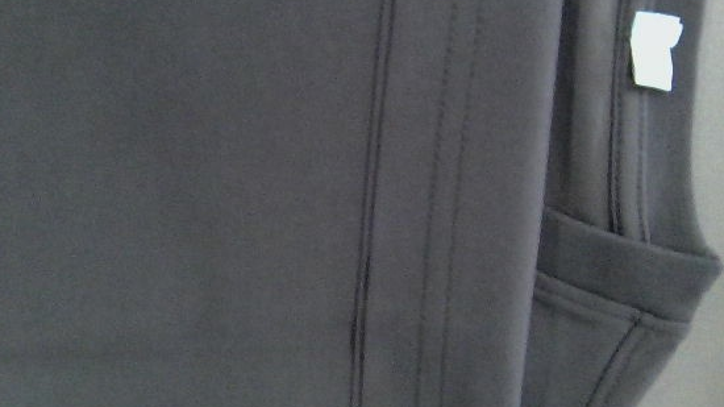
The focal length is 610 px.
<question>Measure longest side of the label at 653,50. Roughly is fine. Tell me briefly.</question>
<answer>19 mm.</answer>
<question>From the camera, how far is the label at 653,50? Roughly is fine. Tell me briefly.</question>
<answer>Maybe 158 mm.</answer>
